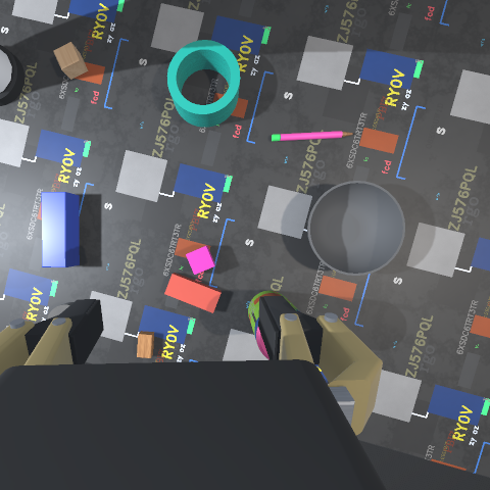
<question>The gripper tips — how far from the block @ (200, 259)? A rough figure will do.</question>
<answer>29cm, roughly.</answer>
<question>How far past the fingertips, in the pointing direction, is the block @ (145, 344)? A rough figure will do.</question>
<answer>27cm from the fingertips.</answer>
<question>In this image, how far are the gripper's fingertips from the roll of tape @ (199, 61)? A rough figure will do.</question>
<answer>Roughly 42cm.</answer>
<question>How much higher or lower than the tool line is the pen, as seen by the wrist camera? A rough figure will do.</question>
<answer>Roughly 10cm up.</answer>
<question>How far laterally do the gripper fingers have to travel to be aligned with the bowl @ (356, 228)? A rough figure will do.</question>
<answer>I'd say 24cm to the right.</answer>
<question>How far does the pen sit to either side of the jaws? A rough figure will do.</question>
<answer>17cm to the right, more or less.</answer>
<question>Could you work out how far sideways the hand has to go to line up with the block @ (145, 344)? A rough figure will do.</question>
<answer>My estimate is 8cm to the left.</answer>
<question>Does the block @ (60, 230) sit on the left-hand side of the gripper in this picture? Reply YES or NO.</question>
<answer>YES</answer>
